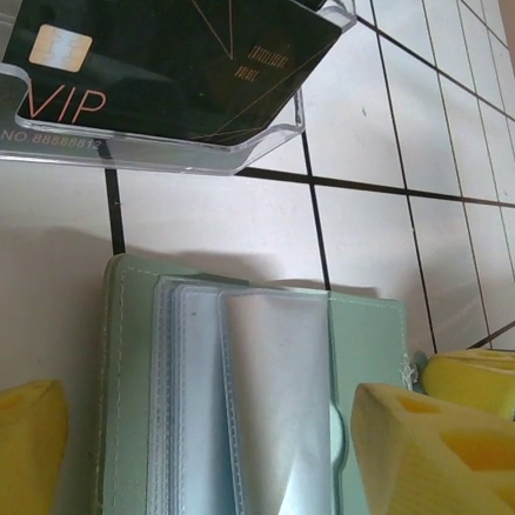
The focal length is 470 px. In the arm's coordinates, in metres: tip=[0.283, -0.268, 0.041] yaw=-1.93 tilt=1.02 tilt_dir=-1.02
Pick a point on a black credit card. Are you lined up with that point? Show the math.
Black credit card: pixel (155, 44)
Going straight down, the gripper lands at: (164, 401)
Offset right in the image ~ -0.018 m
Offset up in the image ~ 0.074 m
Image right, in the arm's axes = (cos(yaw), sin(yaw)) = (cos(-1.93), sin(-1.93)) = (-0.352, -0.936)
Image up, in the arm's axes = (-sin(yaw), cos(yaw)) = (0.936, -0.352)
Move = offset right * image right + offset up * image up = -0.018 * (-0.352, -0.936) + 0.074 * (0.936, -0.352) = (0.076, -0.009) m
Target = tip + move = (0.283, -0.268) + (0.076, -0.009) = (0.359, -0.277) m
Distance to move = sqrt(0.076**2 + (-0.009)**2) = 0.077 m
Lined up (within 0.02 m)? 0.077 >= 0.02, so no
